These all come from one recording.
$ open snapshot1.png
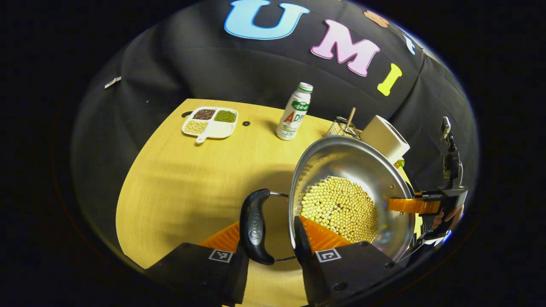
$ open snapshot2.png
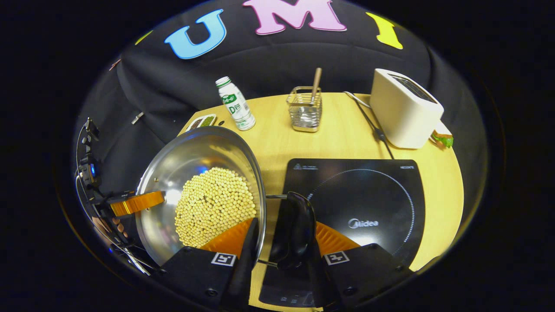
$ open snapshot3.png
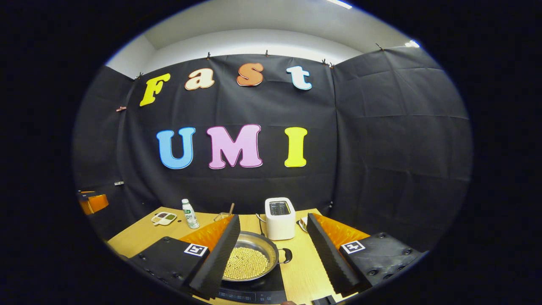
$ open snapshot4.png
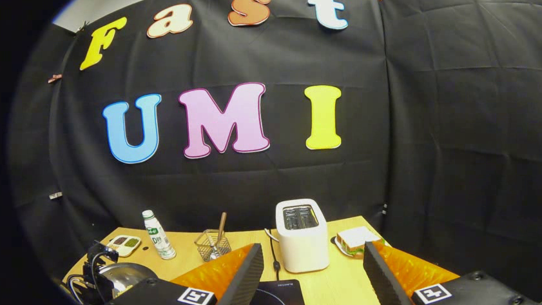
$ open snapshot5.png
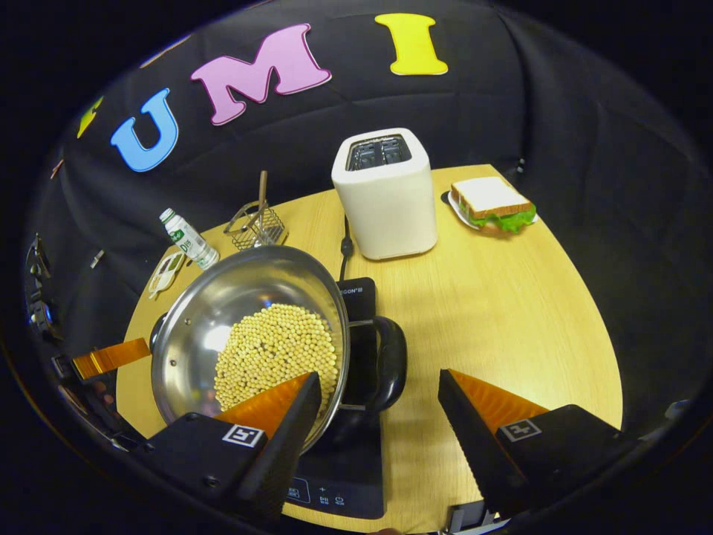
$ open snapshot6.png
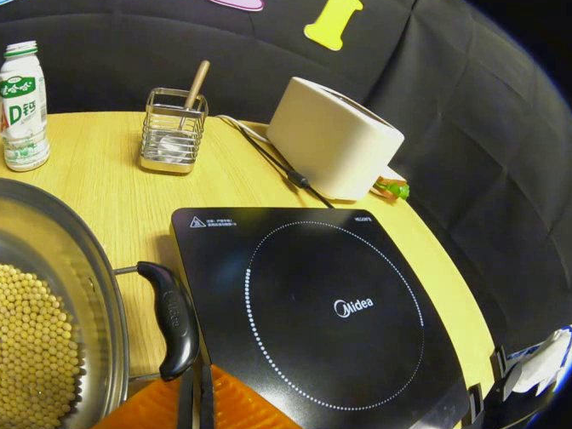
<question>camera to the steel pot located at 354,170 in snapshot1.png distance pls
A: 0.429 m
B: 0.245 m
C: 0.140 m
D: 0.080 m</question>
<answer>B: 0.245 m</answer>
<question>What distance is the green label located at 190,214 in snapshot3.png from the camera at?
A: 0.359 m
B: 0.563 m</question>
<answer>B: 0.563 m</answer>
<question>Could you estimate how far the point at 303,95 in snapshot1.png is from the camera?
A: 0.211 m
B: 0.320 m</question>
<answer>B: 0.320 m</answer>
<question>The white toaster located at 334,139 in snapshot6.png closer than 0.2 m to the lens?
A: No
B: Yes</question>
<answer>A: No</answer>
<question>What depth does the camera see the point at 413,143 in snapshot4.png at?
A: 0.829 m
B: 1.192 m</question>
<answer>A: 0.829 m</answer>
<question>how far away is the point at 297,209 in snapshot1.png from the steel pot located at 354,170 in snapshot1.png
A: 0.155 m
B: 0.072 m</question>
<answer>A: 0.155 m</answer>
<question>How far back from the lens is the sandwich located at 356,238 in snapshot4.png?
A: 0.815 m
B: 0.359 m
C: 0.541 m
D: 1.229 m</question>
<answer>C: 0.541 m</answer>
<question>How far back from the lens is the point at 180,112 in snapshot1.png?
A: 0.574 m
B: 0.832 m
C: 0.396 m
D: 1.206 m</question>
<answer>C: 0.396 m</answer>
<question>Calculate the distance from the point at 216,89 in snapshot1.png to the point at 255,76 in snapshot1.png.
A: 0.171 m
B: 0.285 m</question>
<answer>A: 0.171 m</answer>
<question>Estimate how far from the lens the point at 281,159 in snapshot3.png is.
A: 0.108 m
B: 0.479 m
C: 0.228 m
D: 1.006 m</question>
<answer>D: 1.006 m</answer>
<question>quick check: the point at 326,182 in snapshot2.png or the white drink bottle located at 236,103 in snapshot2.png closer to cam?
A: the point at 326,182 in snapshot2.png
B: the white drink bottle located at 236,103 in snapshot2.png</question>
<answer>A: the point at 326,182 in snapshot2.png</answer>
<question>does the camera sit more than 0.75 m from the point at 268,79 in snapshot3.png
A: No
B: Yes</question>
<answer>B: Yes</answer>
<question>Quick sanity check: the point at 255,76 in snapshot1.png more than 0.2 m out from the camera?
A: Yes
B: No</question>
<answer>A: Yes</answer>
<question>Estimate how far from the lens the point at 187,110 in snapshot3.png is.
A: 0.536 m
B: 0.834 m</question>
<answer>B: 0.834 m</answer>
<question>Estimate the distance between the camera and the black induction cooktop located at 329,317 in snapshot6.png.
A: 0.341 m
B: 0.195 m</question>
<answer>B: 0.195 m</answer>
